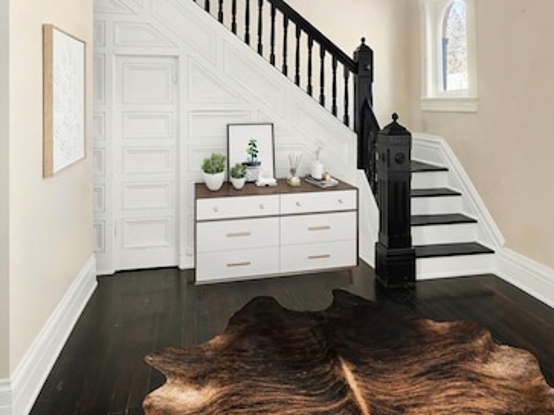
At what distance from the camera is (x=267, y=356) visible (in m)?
2.64

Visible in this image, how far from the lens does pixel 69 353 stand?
2.59 meters

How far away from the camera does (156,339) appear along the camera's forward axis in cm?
282

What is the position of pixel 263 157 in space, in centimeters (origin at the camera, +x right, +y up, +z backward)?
(-16, 48, -425)

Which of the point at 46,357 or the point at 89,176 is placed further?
the point at 89,176

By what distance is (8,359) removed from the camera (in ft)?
6.13

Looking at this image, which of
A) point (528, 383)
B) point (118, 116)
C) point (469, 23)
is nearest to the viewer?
point (528, 383)

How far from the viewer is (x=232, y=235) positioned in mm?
3649

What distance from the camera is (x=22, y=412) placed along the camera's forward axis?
6.50 ft

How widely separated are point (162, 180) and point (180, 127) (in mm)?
523

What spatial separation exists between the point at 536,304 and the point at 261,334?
2209mm

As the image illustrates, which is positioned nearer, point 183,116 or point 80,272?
point 80,272

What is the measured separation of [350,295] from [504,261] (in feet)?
4.91

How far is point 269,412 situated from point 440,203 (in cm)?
315

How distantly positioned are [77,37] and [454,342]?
3.20m

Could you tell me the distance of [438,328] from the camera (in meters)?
3.17

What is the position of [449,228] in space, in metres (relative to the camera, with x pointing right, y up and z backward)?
(1.56, -0.18, -4.42)

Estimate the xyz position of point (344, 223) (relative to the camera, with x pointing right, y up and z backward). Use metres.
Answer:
(0.55, -0.13, -4.01)

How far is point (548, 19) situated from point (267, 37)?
2695mm

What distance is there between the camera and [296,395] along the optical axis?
2.27 meters

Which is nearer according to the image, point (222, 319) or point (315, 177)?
point (222, 319)

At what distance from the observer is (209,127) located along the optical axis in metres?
4.08

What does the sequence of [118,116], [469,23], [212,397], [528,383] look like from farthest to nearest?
[469,23] > [118,116] > [528,383] > [212,397]
